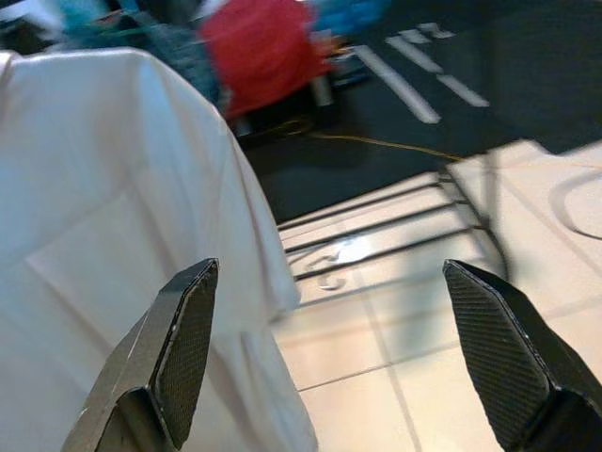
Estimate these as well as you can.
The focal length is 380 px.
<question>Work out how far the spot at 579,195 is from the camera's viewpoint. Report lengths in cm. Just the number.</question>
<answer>101.4</answer>
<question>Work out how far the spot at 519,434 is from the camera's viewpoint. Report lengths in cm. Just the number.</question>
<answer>7.7</answer>
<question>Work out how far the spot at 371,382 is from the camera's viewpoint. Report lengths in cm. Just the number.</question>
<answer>85.9</answer>
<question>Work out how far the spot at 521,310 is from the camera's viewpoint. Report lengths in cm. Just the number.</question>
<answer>8.2</answer>
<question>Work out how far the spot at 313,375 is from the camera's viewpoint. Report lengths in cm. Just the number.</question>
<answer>90.7</answer>
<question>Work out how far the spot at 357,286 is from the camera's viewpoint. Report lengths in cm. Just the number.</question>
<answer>104.1</answer>
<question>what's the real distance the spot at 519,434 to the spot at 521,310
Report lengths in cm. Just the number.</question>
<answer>2.4</answer>
